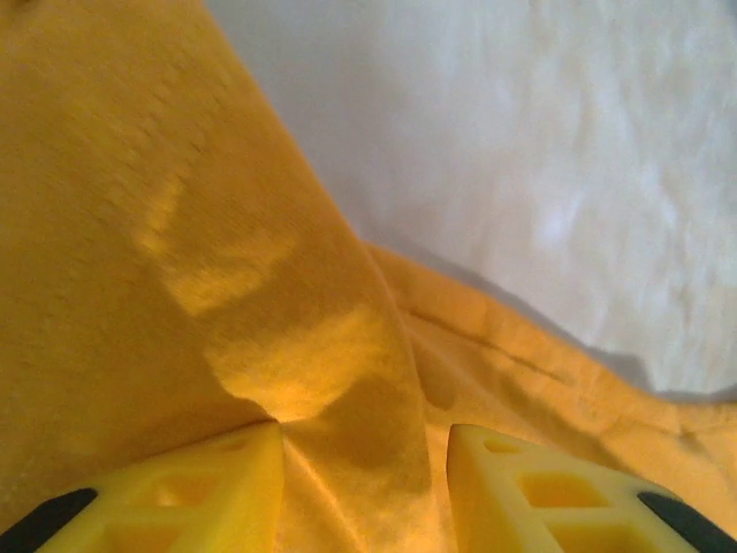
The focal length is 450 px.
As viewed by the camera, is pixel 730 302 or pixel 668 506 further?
pixel 730 302

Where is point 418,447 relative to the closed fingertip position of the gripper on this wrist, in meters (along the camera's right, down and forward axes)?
(0.012, 0.004, 0.009)

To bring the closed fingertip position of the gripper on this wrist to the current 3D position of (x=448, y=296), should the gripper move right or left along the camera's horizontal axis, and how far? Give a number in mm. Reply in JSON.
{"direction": "right", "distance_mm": 21}

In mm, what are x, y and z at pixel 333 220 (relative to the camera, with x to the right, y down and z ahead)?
(-5, -12, 88)

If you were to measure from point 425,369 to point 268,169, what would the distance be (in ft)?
0.196

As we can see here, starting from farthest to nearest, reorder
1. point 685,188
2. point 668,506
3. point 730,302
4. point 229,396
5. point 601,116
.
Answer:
1. point 730,302
2. point 685,188
3. point 601,116
4. point 229,396
5. point 668,506

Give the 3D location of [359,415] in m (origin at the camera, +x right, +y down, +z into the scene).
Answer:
(0.000, 0.029, 0.096)

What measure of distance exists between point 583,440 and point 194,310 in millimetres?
142

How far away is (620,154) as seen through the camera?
0.498 ft

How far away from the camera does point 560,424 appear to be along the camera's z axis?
14.8 centimetres

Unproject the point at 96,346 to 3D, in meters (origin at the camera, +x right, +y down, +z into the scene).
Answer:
(-0.043, 0.011, 0.072)

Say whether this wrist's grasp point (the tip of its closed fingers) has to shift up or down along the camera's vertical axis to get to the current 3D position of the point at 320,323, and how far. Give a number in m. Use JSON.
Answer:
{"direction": "up", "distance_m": 0.026}

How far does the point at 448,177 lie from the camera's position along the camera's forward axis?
0.369 ft

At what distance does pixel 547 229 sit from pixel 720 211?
12.3 centimetres

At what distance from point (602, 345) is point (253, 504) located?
136mm

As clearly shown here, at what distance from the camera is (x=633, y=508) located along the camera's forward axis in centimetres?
6.0

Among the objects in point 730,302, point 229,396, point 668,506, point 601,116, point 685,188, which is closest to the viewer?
point 668,506

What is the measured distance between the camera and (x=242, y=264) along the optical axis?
8.0cm

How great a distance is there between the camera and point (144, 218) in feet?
0.239

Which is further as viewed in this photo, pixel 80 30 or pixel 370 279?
pixel 370 279

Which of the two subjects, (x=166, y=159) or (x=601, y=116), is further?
(x=601, y=116)

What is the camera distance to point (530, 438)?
0.134m

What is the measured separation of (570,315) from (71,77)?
0.472 ft

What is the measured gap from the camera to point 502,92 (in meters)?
0.119

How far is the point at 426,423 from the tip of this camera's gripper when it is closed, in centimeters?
2.3

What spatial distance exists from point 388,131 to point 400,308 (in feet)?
0.133

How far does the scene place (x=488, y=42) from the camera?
115mm
